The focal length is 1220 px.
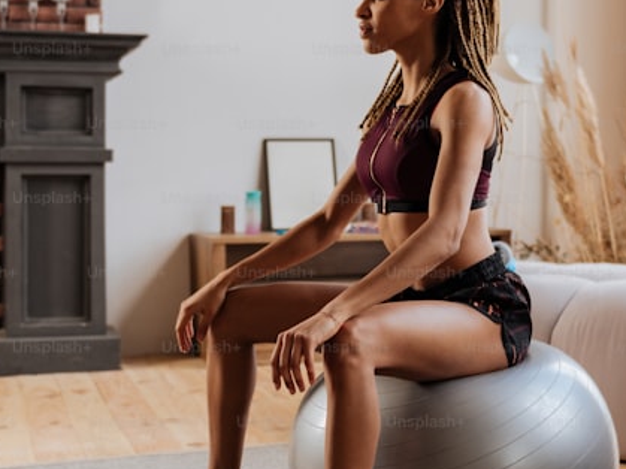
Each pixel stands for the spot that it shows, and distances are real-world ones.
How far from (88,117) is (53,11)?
465mm

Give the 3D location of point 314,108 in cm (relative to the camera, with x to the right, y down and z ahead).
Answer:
(1, -53, 517)

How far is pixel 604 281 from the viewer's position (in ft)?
10.8

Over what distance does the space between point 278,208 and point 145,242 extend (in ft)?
1.80

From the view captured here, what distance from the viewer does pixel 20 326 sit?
4482mm

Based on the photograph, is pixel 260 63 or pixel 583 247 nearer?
pixel 583 247

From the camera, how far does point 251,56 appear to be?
5.08 m

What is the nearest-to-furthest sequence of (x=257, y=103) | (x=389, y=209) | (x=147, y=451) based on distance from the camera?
(x=389, y=209) < (x=147, y=451) < (x=257, y=103)

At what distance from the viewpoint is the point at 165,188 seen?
16.4 ft

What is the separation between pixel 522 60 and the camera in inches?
211

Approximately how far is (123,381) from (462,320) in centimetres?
257

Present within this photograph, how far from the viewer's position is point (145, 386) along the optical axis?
426cm

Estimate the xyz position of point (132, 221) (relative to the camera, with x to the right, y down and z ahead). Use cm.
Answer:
(-72, -5, 496)

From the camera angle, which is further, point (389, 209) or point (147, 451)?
point (147, 451)

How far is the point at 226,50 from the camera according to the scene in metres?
5.04

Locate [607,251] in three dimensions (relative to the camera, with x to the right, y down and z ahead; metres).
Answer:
(1.03, 0.06, 4.21)

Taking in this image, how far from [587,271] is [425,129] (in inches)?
64.8

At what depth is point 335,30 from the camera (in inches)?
204

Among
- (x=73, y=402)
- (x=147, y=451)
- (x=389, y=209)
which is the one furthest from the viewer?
(x=73, y=402)

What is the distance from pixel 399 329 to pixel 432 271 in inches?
8.7

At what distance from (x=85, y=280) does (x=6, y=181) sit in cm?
45

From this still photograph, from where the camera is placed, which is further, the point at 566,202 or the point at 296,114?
the point at 296,114

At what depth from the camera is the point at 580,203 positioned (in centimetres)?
424
